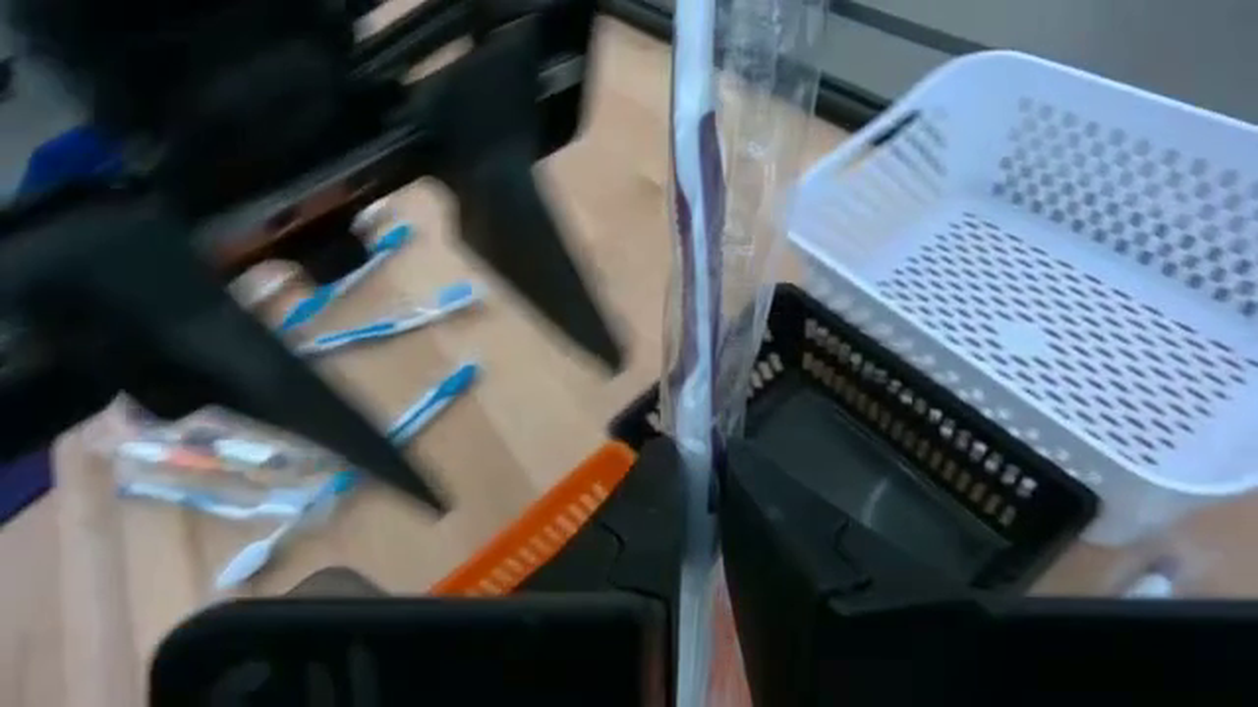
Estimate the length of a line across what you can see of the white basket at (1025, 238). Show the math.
Real size ≈ 14.9 cm
Edge pixels: (967, 401), (1220, 116)
Size in the image = sqrt((1220 - 967)^2 + (401 - 116)^2) = 381 px
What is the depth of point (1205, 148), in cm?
24.9
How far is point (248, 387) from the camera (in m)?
0.117
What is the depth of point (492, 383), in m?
0.388
